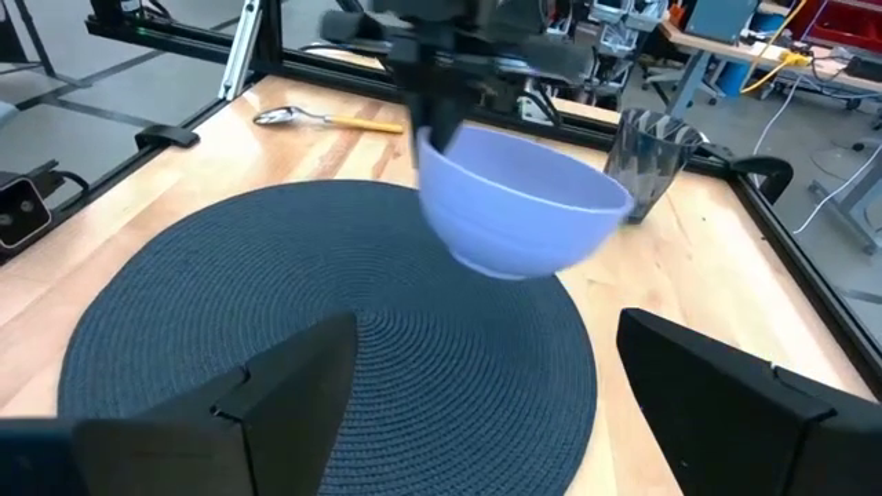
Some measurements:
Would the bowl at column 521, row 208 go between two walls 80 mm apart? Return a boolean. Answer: false
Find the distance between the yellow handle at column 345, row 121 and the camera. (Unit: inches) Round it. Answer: 23 in
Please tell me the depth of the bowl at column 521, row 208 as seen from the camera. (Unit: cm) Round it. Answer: 27 cm
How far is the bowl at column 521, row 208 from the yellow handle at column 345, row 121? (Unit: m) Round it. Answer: 0.40 m
